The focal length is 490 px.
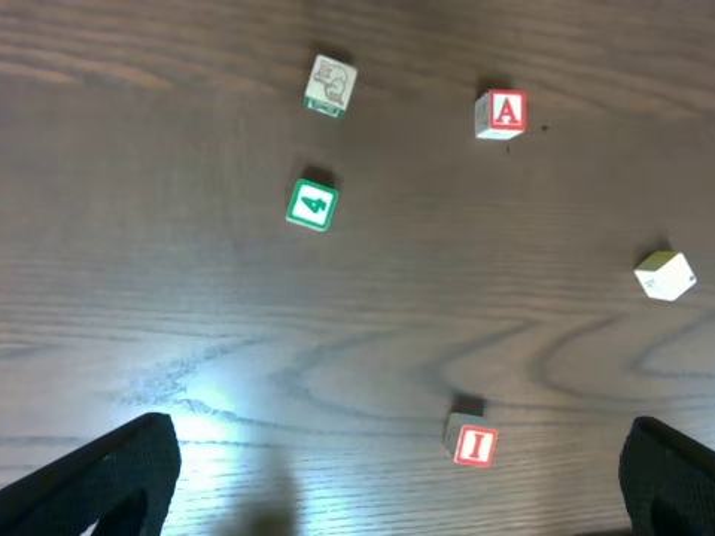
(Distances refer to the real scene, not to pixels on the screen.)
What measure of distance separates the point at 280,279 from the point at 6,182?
192mm

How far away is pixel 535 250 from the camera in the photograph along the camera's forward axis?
0.398 m

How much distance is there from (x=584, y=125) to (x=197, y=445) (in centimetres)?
40.3

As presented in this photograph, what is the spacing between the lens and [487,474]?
0.402 metres

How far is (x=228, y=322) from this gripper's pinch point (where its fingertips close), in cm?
29.0

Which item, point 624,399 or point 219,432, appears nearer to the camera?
point 219,432

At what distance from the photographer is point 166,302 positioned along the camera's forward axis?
0.360 metres

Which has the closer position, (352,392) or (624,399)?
(352,392)

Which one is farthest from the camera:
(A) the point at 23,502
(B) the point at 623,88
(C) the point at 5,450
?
(B) the point at 623,88

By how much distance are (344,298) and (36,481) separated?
31.1 centimetres

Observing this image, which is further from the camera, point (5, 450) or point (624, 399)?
point (624, 399)

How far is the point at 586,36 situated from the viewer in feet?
1.293

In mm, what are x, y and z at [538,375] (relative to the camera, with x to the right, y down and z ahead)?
(156, 93, 404)

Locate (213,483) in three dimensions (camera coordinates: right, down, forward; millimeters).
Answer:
(-107, 162, 371)

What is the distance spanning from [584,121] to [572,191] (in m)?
0.061

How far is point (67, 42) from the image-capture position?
0.343m

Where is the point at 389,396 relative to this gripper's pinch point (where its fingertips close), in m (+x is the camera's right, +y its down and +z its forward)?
(0.020, 0.069, 0.292)

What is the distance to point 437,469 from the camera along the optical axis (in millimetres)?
396

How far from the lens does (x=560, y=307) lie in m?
0.404

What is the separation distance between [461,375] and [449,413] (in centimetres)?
3.2

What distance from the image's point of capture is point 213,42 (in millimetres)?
355

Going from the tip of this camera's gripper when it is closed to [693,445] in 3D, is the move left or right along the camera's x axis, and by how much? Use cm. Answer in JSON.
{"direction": "right", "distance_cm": 4.8}

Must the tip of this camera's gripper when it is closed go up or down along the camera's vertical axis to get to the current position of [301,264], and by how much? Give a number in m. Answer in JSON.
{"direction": "up", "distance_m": 0.037}

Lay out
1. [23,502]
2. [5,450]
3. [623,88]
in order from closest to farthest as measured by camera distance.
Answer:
1. [23,502]
2. [5,450]
3. [623,88]

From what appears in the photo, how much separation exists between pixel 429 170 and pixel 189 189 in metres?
0.180

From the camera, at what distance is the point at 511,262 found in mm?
395

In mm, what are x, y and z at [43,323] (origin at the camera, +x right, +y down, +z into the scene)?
(-216, 39, 350)
